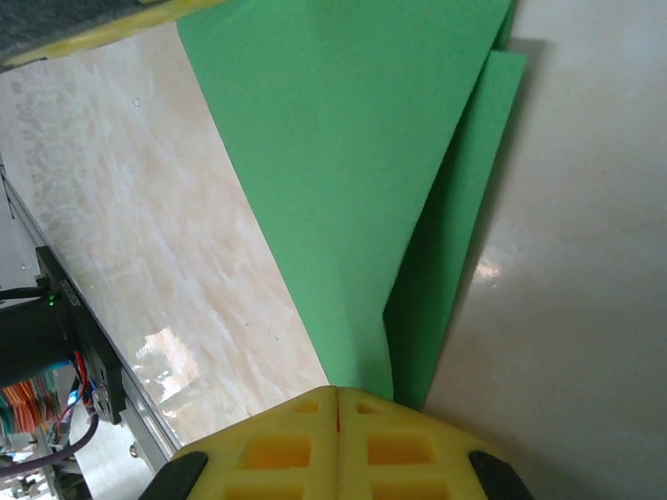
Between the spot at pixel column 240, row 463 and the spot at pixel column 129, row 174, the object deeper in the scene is the spot at pixel column 129, row 174.
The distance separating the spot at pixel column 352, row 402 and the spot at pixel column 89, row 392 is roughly 14 inches.
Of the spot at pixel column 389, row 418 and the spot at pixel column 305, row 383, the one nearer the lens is the spot at pixel column 389, row 418.
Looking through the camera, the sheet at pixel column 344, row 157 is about 3 inches away.
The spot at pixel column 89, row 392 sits 14 inches from the camera.
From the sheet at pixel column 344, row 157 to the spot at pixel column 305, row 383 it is 3 inches.
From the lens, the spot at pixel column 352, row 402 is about 3 inches away.
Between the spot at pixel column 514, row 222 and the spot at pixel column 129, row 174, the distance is 7 inches.
